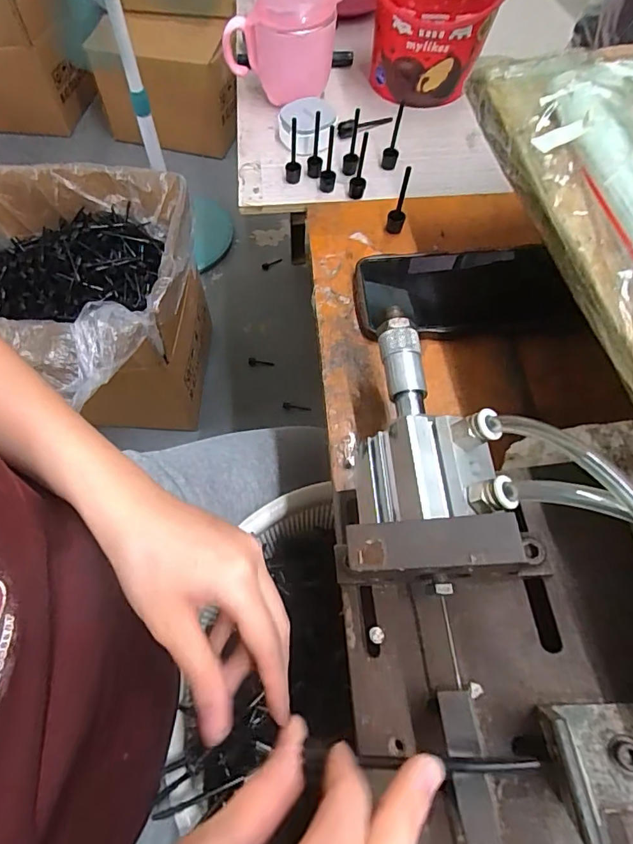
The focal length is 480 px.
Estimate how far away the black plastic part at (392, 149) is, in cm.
44.8
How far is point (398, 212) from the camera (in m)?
0.395
